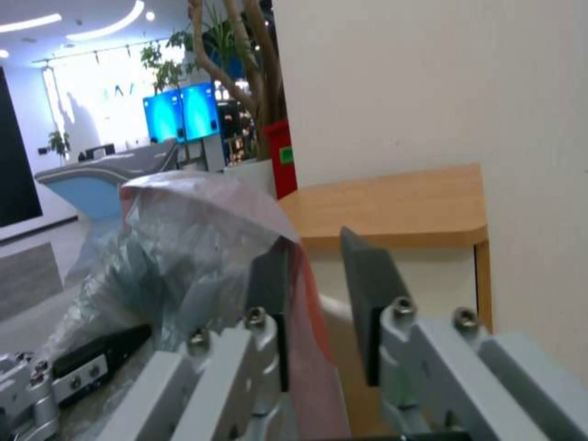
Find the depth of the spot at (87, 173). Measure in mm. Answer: About 4737mm from the camera.
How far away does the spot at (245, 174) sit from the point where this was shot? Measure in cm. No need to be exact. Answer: About 113cm.
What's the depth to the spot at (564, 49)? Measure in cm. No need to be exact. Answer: I'd say 51cm.
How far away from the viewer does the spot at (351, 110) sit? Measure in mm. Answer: Somewhere near 695mm.
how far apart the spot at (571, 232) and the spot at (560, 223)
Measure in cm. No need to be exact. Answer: Approximately 2cm.
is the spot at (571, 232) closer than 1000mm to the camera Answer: Yes.
